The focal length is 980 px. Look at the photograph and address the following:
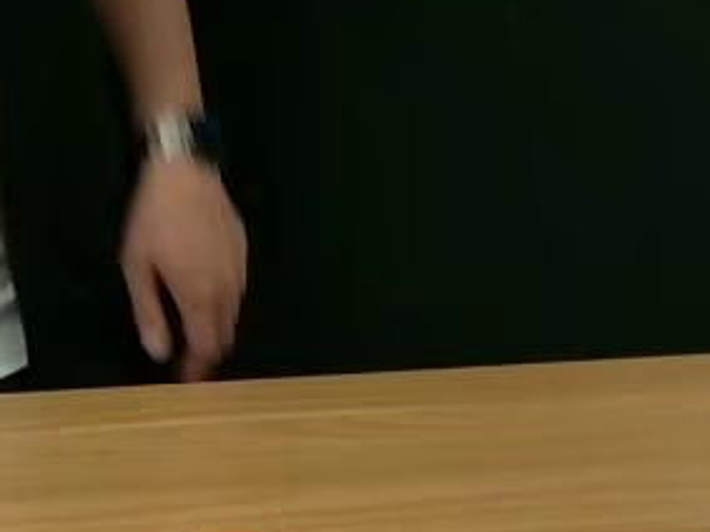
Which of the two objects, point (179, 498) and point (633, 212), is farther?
point (633, 212)

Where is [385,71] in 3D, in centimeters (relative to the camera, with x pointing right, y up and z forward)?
(2.0, 14.7, 78.6)

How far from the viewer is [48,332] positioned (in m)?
0.654

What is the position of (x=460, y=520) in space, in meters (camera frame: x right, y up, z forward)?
(0.051, -0.125, 0.484)

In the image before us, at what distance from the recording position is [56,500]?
0.488 m

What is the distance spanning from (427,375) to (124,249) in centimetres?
21.4

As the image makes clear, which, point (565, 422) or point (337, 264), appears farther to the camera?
point (337, 264)

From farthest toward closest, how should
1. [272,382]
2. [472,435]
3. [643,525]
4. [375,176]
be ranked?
[375,176]
[272,382]
[472,435]
[643,525]

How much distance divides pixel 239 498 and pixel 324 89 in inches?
15.12

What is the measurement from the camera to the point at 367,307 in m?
0.832

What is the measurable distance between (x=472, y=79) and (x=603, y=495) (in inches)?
15.37

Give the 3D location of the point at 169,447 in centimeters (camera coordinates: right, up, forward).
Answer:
(-10.5, -10.4, 54.6)

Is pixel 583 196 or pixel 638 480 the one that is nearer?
pixel 638 480

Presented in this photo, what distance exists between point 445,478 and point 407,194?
0.336m

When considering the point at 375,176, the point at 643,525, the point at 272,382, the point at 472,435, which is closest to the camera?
the point at 643,525

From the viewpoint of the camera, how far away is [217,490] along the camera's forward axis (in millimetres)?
503

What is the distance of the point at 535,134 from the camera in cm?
82.6

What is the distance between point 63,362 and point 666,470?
38.8cm

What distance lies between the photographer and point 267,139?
2.562ft

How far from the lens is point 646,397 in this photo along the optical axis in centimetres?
62.3

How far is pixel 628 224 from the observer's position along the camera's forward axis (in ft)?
2.851

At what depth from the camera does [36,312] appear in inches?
25.40

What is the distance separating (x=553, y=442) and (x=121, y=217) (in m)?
0.311
